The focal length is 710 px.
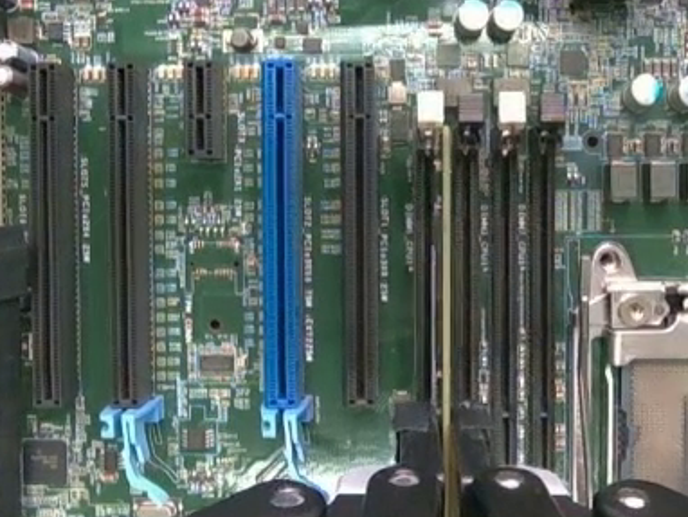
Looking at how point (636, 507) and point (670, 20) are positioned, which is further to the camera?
point (670, 20)

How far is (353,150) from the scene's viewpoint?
0.186 metres

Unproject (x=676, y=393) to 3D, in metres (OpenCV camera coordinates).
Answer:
(0.091, 0.037, 0.188)

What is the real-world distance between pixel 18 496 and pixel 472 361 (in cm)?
12.8

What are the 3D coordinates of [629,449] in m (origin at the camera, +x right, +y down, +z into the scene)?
(0.078, 0.052, 0.191)

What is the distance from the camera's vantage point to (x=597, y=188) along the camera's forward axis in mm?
188

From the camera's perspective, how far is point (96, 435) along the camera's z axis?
0.674 feet

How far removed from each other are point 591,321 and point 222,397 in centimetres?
10.3

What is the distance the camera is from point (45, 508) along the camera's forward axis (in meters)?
0.208

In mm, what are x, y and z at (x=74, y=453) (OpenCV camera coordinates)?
(-74, 54, 206)

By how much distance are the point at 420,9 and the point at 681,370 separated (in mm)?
121

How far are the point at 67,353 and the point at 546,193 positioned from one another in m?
0.136

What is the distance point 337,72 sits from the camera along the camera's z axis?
0.192 metres

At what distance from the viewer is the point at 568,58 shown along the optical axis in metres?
0.185

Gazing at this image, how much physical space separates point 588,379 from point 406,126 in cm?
8.5

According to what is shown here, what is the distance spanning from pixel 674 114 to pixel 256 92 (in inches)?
4.51

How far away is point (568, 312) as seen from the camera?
191 mm

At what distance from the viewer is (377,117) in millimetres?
189

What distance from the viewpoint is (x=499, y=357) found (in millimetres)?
192

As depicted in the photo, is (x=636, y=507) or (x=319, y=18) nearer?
(x=636, y=507)
